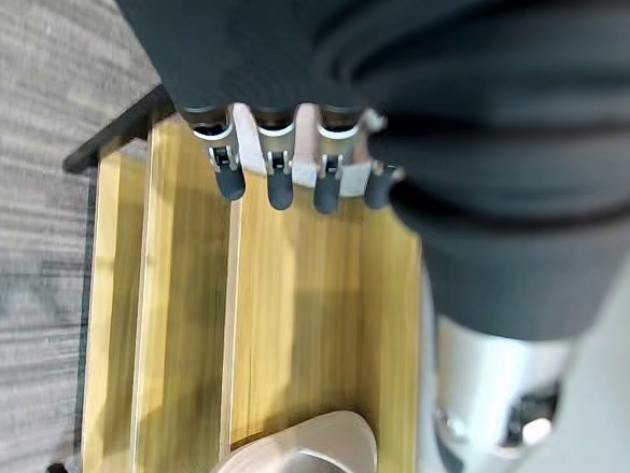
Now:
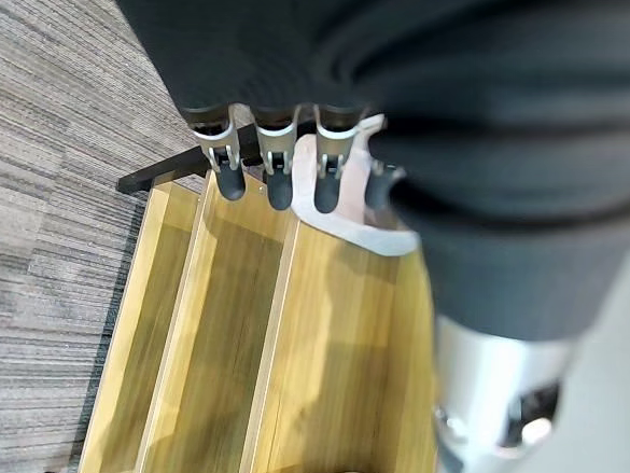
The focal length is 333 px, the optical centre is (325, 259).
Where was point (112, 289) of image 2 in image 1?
[81, 276]
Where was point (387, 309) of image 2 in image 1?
[357, 254]
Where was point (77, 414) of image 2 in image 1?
[71, 404]
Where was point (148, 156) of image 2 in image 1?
[91, 130]
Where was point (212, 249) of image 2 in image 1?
[169, 217]
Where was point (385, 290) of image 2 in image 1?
[350, 232]
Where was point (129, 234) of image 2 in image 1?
[87, 217]
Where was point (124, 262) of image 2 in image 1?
[88, 247]
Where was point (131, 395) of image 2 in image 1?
[121, 377]
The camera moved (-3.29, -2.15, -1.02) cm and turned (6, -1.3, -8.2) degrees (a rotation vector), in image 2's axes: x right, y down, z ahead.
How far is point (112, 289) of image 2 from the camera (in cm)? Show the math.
Same point in image 1: (81, 276)
Lens distortion: small
Corrected for the turn = (81, 276) rotated by (-6, 1.3, 8.2) degrees = (89, 276)
Shift in x = 89 − 112 = -23 px
Pixels from centre = 89 − 325 = -236 px
Depth = (focal length × move right − pixels from centre × move ahead) / shift = (333 × (-3.29) − (-236) × (-1.02)) / (-23) = (-1095.57 − 240.72) / (-23) = -1336.29 / (-23) = 58.1 cm
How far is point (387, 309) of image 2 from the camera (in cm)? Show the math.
Same point in image 1: (357, 254)
Lens distortion: small
Corrected for the turn = (357, 254) rotated by (-6, 1.3, 8.2) degrees = (363, 294)
Shift in x = 363 − 387 = -24 px
Pixels from centre = 363 − 325 = 38 px
Depth = (focal length × move right − pixels from centre × move ahead) / shift = (333 × (-3.29) − 38 × (-1.02)) / (-24) = (-1095.57 − (-38.76)) / (-24) = -1056.81 / (-24) = 44.0 cm
